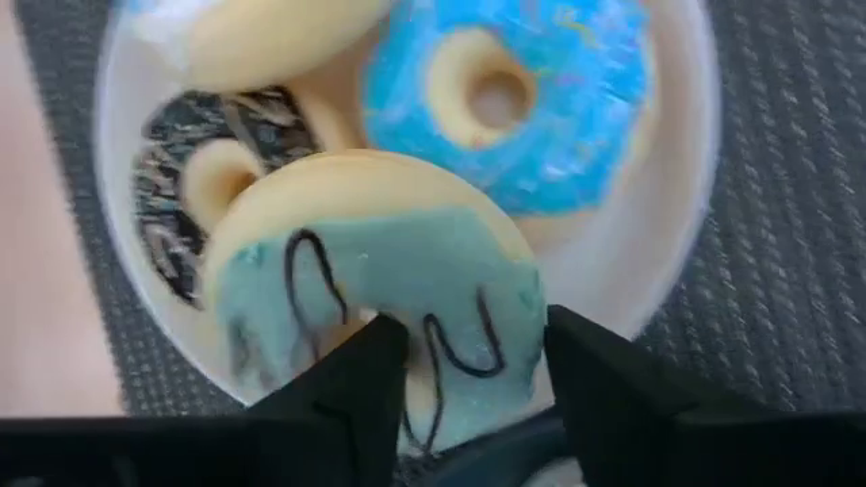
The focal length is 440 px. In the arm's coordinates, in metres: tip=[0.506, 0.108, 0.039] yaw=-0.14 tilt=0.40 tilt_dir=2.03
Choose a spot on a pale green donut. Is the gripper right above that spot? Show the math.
Pale green donut: at (393, 264)
Spot straight below the gripper: (477, 321)
Error right in the image ~ -0.014 m
Error up in the image ~ 0.016 m
Image right, in the arm's axes = (cos(yaw), sin(yaw)) = (cos(-0.14), sin(-0.14)) = (0.990, -0.140)
Image up, in the arm's axes = (-sin(yaw), cos(yaw)) = (0.140, 0.990)
Move = error right * image right + error up * image up = -0.014 * (0.990, -0.140) + 0.016 * (0.140, 0.990) = (-0.012, 0.018) m
New position = tip + move = (0.506, 0.108) + (-0.012, 0.018) = (0.494, 0.126) m
Distance to move = sqrt((-0.012)**2 + 0.018**2) = 0.022 m
Lined up (within 0.02 m)? 0.022 >= 0.02, so no
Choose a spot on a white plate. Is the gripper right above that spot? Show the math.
White plate: at (678, 257)
Spot straight below the gripper: (477, 321)
Error right in the image ~ 0.051 m
Error up in the image ~ 0.016 m
Image right, in the arm's axes = (cos(yaw), sin(yaw)) = (cos(-0.14), sin(-0.14)) = (0.990, -0.140)
Image up, in the arm's axes = (-sin(yaw), cos(yaw)) = (0.140, 0.990)
Move = error right * image right + error up * image up = 0.051 * (0.990, -0.140) + 0.016 * (0.140, 0.990) = (0.053, 0.009) m
New position = tip + move = (0.506, 0.108) + (0.053, 0.009) = (0.559, 0.117) m
Distance to move = sqrt(0.053**2 + 0.009**2) = 0.054 m
Lined up (within 0.02 m)? 0.054 >= 0.02, so no
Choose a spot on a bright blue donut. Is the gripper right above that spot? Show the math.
Bright blue donut: at (508, 100)
Spot straight below the gripper: (477, 321)
Error right in the image ~ 0.007 m
Error up in the image ~ 0.058 m
Image right, in the arm's axes = (cos(yaw), sin(yaw)) = (cos(-0.14), sin(-0.14)) = (0.990, -0.140)
Image up, in the arm's axes = (-sin(yaw), cos(yaw)) = (0.140, 0.990)
Move = error right * image right + error up * image up = 0.007 * (0.990, -0.140) + 0.058 * (0.140, 0.990) = (0.015, 0.056) m
New position = tip + move = (0.506, 0.108) + (0.015, 0.056) = (0.521, 0.164) m
Distance to move = sqrt(0.015**2 + 0.056**2) = 0.058 m
Lined up (within 0.02 m)? 0.058 >= 0.02, so no
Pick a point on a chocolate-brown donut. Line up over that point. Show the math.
Chocolate-brown donut: at (203, 203)
Spot straight below the gripper: (477, 321)
Error right in the image ~ -0.083 m
Error up in the image ~ 0.032 m
Image right, in the arm's axes = (cos(yaw), sin(yaw)) = (cos(-0.14), sin(-0.14)) = (0.990, -0.140)
Image up, in the arm's axes = (-sin(yaw), cos(yaw)) = (0.140, 0.990)
Move = error right * image right + error up * image up = -0.083 * (0.990, -0.140) + 0.032 * (0.140, 0.990) = (-0.078, 0.043) m
New position = tip + move = (0.506, 0.108) + (-0.078, 0.043) = (0.428, 0.151) m
Distance to move = sqrt((-0.078)**2 + 0.043**2) = 0.089 m
Already lined up (within 0.02 m)? 0.089 >= 0.02, so no
